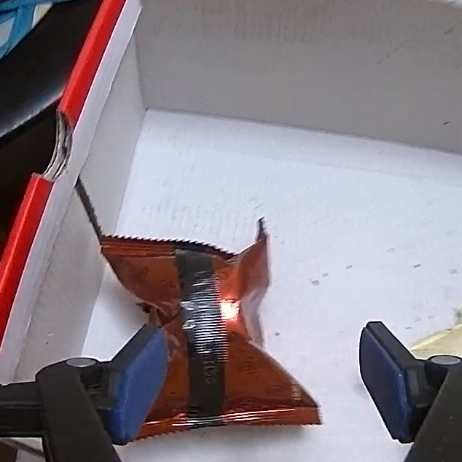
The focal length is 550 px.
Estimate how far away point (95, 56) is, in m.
0.207
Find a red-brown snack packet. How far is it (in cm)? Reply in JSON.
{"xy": [208, 334], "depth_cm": 20.8}
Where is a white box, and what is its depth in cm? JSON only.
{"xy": [371, 63], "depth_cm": 27.5}
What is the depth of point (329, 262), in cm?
28.4
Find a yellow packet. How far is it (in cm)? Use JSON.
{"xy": [460, 327], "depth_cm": 25.9}
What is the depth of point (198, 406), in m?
0.205
